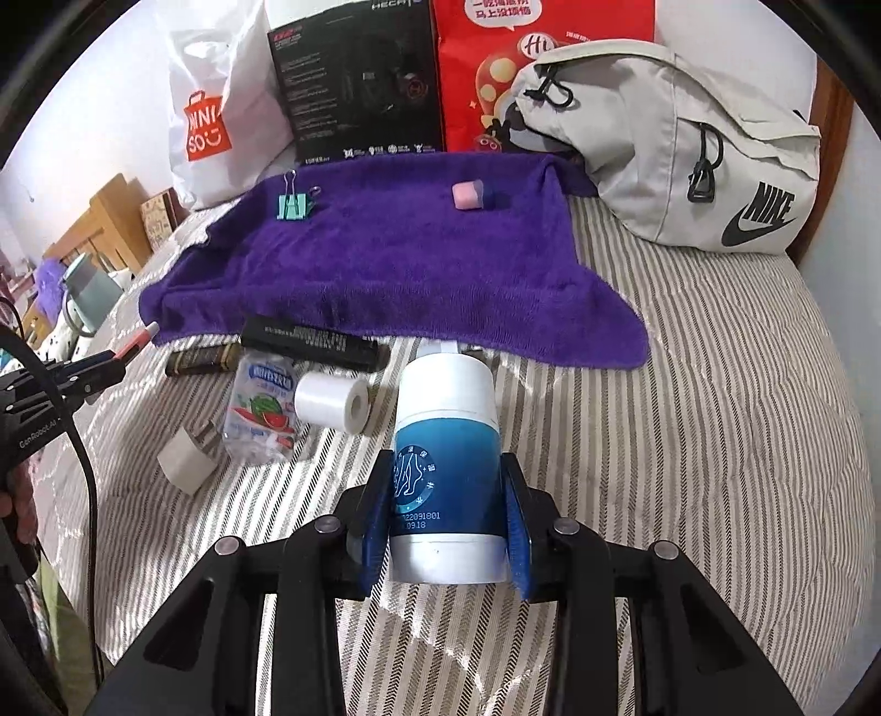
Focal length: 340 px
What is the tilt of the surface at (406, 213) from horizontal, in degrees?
Approximately 1°.
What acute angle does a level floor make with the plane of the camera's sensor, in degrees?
Approximately 36°.
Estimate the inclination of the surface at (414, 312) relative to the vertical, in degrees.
Approximately 5°.
